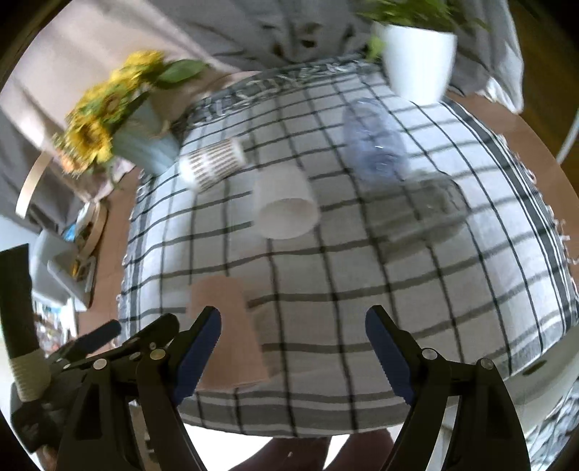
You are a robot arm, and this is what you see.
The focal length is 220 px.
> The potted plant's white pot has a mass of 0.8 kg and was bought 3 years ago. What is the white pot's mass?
The white pot's mass is 0.8 kg.
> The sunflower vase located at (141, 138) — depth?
Looks like 314 millimeters.
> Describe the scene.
A table with a checked cloth holds several cups or similar containers, some opaque and some see-through. Yellow flowers and a potted plant stand near its far edge, and black gripper parts reach in from the bottom of the view.
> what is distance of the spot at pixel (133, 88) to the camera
About 219 millimeters.
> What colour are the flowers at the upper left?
The flowers are yellow.
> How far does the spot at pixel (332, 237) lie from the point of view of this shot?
Somewhere near 240 millimeters.
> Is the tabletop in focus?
Yes, fairly sharp.
